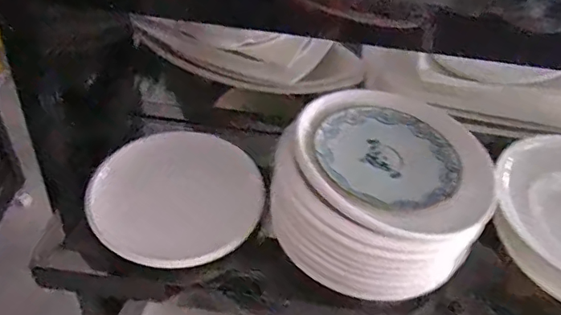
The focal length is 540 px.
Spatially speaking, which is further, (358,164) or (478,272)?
(478,272)

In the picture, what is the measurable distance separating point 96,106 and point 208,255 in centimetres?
40.9

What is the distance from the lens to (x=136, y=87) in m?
0.943

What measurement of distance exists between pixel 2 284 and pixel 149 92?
1062 mm

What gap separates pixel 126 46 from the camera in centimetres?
88.2

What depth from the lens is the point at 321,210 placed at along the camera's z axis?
0.590m

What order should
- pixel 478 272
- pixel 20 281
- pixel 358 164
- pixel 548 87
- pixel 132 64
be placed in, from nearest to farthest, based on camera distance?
pixel 358 164, pixel 478 272, pixel 548 87, pixel 132 64, pixel 20 281

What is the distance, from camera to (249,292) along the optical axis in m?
0.744

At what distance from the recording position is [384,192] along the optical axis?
60.3cm

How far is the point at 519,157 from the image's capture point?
2.320 ft

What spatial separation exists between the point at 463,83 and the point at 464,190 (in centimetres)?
28.7

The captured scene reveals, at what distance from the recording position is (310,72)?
34.35 inches

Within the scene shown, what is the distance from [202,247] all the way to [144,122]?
1.317 ft

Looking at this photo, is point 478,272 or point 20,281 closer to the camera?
point 478,272

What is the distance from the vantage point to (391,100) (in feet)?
2.385

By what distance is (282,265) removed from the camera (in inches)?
29.95

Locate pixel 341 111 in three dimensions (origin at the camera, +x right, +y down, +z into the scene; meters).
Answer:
(0.077, -0.058, 0.681)

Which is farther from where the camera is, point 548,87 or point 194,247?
point 548,87

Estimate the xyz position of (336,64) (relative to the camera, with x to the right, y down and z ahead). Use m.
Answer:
(0.092, -0.152, 0.884)

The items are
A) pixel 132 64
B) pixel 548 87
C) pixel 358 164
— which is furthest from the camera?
pixel 132 64

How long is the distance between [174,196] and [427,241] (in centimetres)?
31.4

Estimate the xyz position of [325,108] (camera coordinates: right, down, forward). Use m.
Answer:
(0.056, -0.061, 0.671)

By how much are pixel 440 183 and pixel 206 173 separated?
28.7 cm
